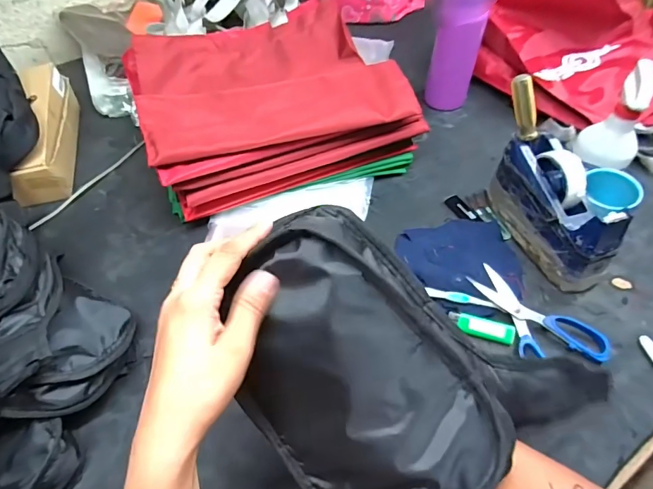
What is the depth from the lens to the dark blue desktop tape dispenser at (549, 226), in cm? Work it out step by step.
Edges: (499, 162), (608, 265)
True span parallel to the image plane ≈ 20.4 cm
Apparent span = √((608 − 499)² + (265 − 162)²) = 150 px
Focal length ≈ 420 px
Distance from the camera = focal length × true span / apparent span = 420 × 20.4 / 150 = 57.1 cm
